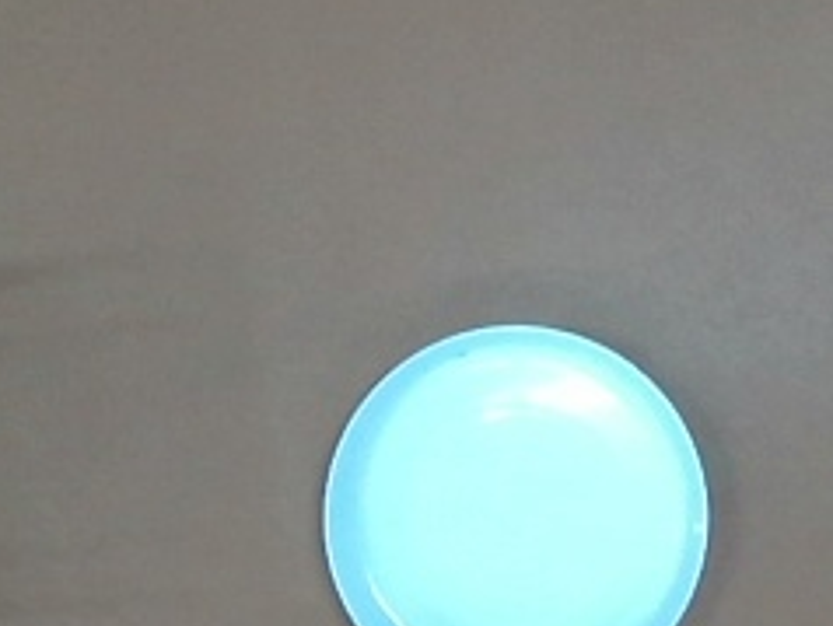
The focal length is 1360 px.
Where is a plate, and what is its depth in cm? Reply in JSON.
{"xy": [519, 501], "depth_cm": 66.6}
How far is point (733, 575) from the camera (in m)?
0.668
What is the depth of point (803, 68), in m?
0.683
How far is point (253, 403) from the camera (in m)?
0.671
